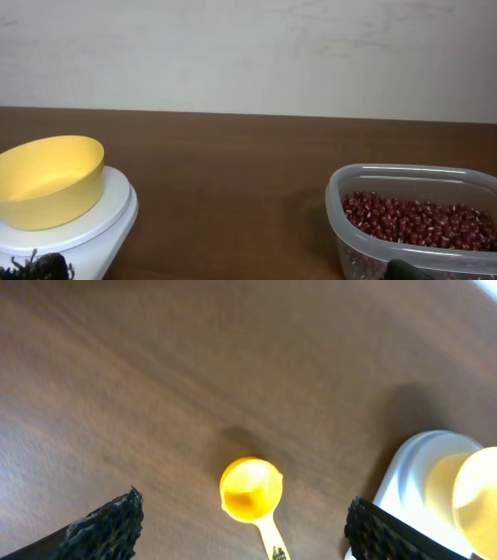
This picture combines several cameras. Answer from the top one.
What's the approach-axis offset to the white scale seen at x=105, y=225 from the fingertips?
18.7 cm
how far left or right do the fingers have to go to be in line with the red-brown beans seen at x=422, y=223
right: 17.4 cm
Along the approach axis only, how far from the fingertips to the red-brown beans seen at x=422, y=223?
16.9 cm
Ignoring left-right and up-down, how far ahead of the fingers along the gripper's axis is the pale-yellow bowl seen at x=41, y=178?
24.9 cm
